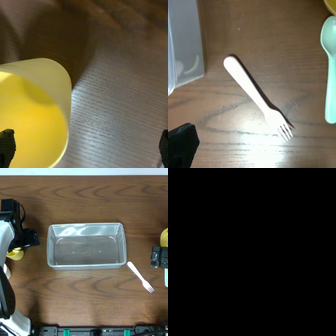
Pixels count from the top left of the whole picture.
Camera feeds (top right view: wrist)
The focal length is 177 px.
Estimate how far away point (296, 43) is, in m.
0.269
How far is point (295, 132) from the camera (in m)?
0.286
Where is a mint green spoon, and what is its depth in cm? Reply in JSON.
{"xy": [332, 68], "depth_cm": 26.3}
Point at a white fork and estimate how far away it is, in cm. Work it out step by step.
Location: (256, 94)
Endpoints: (227, 57), (289, 138)
Size in the image = √((289 − 227)² + (138 − 57)²) = 102 px
Real size ≈ 16.4 cm
Distance = focal length × real size / size in the image = 177 × 16.4 / 102 = 28.5 cm
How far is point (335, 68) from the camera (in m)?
0.264
